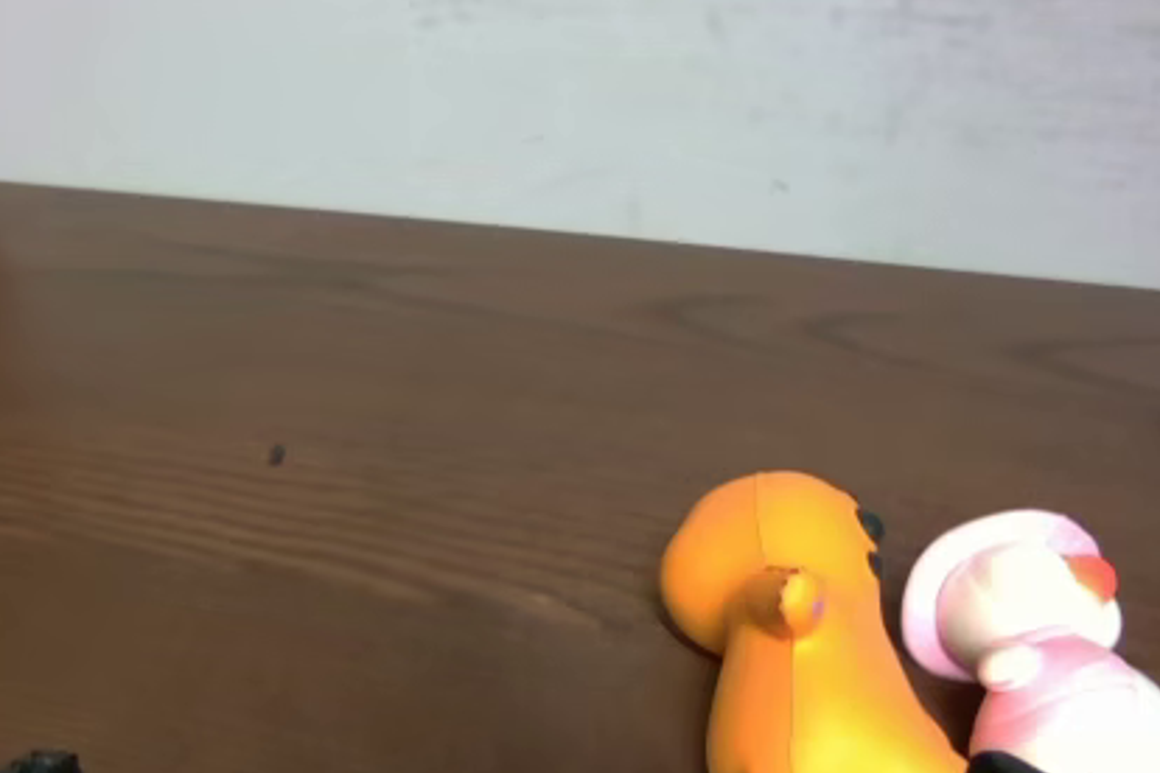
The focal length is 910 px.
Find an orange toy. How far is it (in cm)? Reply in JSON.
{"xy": [839, 768], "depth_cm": 22.3}
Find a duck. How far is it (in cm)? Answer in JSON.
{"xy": [1012, 609], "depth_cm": 27.9}
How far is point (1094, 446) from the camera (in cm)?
42.0
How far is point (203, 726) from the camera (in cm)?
29.0
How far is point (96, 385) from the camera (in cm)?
45.1
